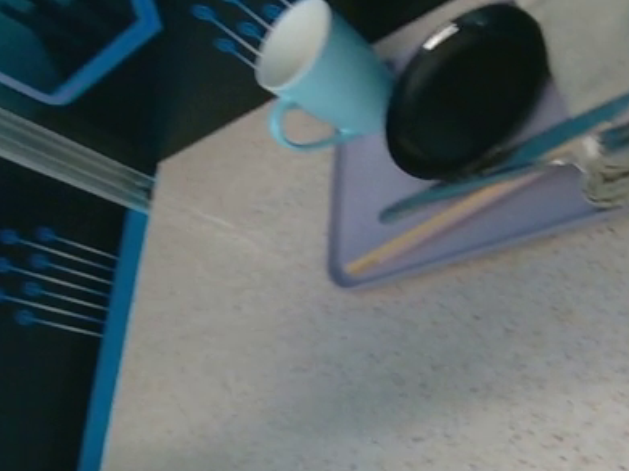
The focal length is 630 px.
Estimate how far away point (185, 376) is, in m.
0.66
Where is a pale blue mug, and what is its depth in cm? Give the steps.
Position in the image: (320, 71)
Edge pixels: (302, 1), (342, 142)
Size in the image = √((342 − 302)² + (142 − 1)²) = 147 px
Real size ≈ 11.9 cm
Depth = focal length × real size ÷ size in the image = 630 × 11.9 ÷ 147 = 51.0 cm
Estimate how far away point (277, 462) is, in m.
0.53
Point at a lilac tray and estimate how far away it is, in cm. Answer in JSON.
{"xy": [546, 208], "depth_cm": 43.1}
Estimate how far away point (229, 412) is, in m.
0.59
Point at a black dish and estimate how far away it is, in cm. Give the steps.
Position in the image: (472, 84)
Edge pixels: (403, 169), (527, 15)
Size in the image = √((527 − 403)² + (169 − 15)²) = 198 px
Real size ≈ 14.7 cm
Depth = focal length × real size ÷ size in the image = 630 × 14.7 ÷ 198 = 46.8 cm
